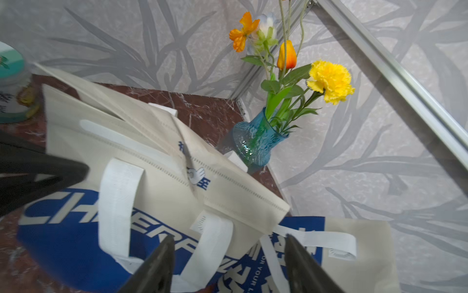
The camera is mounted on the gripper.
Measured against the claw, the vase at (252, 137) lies right.
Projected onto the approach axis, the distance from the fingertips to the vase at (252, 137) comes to 292 mm.
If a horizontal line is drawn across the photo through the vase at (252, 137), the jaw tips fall below it.
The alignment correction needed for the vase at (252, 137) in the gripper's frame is 53 mm to the right and 65 mm down.
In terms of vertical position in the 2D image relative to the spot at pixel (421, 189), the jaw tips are further down.
